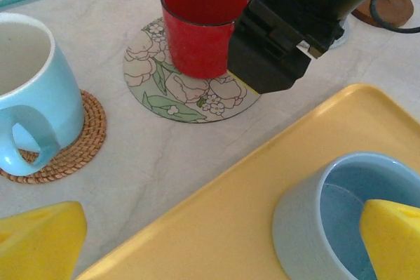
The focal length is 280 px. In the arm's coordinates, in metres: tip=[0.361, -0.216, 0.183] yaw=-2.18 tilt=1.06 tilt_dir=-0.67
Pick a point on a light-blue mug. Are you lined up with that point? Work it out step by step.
Light-blue mug: pixel (28, 83)
Where the gripper would land if lowered vertically: (203, 266)
Error right in the image: about -0.119 m
Error up in the image: about 0.092 m
Image right, in the arm's axes = (cos(yaw), sin(yaw)) = (cos(-2.18), sin(-2.18)) = (-0.572, -0.820)
Image up, in the arm's axes = (-sin(yaw), cos(yaw)) = (0.820, -0.572)
Move = error right * image right + error up * image up = -0.119 * (-0.572, -0.820) + 0.092 * (0.820, -0.572) = (0.144, 0.045) m
New position = tip + move = (0.361, -0.216) + (0.144, 0.045) = (0.505, -0.171) m
Length of the move = sqrt(0.144^2 + 0.045^2) = 0.151 m
Lined up (within 0.02 m)? 0.151 >= 0.02, so no
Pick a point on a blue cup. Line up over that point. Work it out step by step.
Blue cup: pixel (311, 220)
Where the gripper would land if lowered vertically: (203, 266)
Error right in the image: about 0.064 m
Error up in the image: about 0.018 m
Image right, in the arm's axes = (cos(yaw), sin(yaw)) = (cos(-2.18), sin(-2.18)) = (-0.572, -0.820)
Image up, in the arm's axes = (-sin(yaw), cos(yaw)) = (0.820, -0.572)
Move = error right * image right + error up * image up = 0.064 * (-0.572, -0.820) + 0.018 * (0.820, -0.572) = (-0.022, -0.063) m
New position = tip + move = (0.361, -0.216) + (-0.022, -0.063) = (0.339, -0.279) m
Length of the move = sqrt((-0.022)^2 + (-0.063)^2) = 0.067 m
Lined up to begin with (within 0.02 m)? 0.067 >= 0.02, so no
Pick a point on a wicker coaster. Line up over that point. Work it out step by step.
Wicker coaster: pixel (87, 140)
Where the gripper would land if lowered vertically: (203, 266)
Error right in the image: about -0.117 m
Error up in the image: about 0.108 m
Image right, in the arm's axes = (cos(yaw), sin(yaw)) = (cos(-2.18), sin(-2.18)) = (-0.572, -0.820)
Image up, in the arm's axes = (-sin(yaw), cos(yaw)) = (0.820, -0.572)
Move = error right * image right + error up * image up = -0.117 * (-0.572, -0.820) + 0.108 * (0.820, -0.572) = (0.155, 0.034) m
New position = tip + move = (0.361, -0.216) + (0.155, 0.034) = (0.516, -0.182) m
Length of the move = sqrt(0.155^2 + 0.034^2) = 0.159 m
Lined up to begin with (within 0.02 m)? 0.159 >= 0.02, so no
